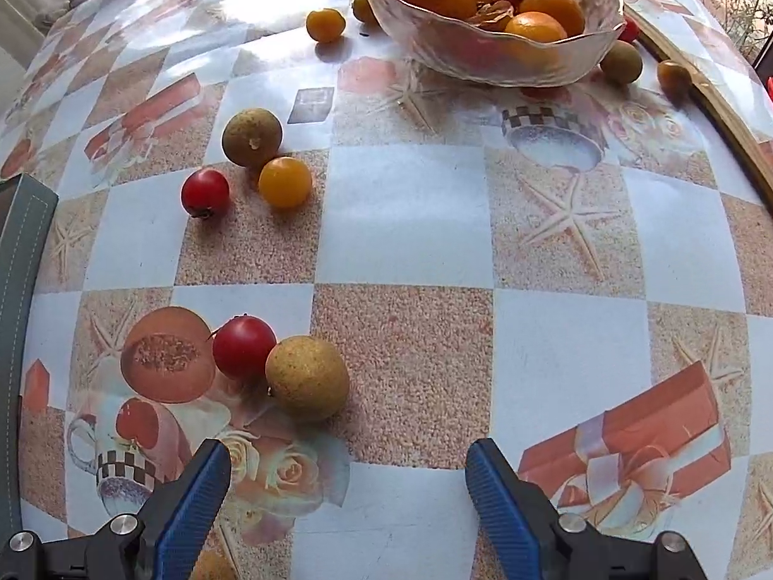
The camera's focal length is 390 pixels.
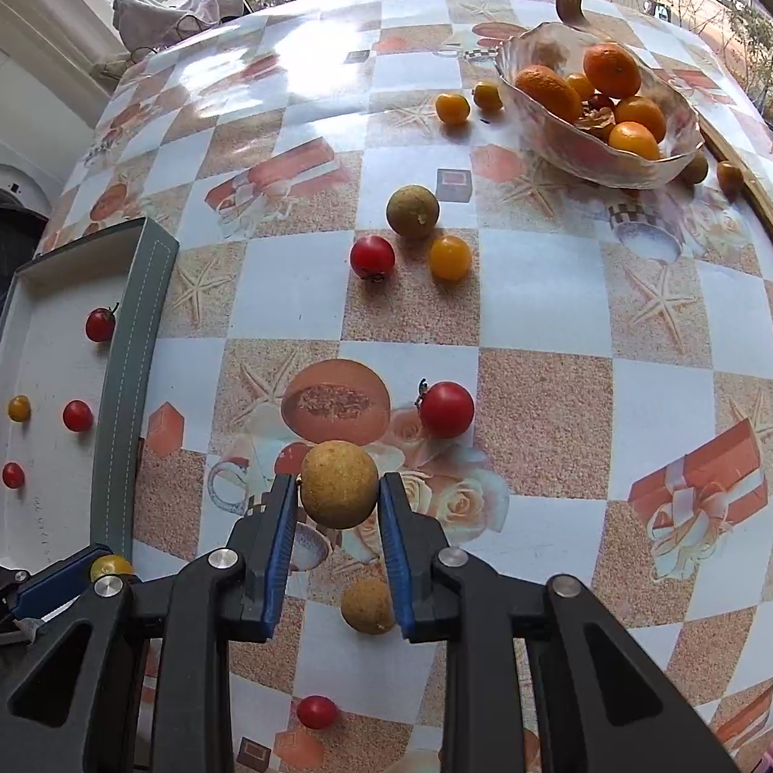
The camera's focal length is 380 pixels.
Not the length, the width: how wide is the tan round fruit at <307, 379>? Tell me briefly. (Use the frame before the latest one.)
Best guess: 2.5 cm.

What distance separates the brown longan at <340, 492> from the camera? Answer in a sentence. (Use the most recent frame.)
That's 10.9 cm.

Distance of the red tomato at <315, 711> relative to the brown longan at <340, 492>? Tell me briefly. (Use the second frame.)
Straight line: 12.9 cm.

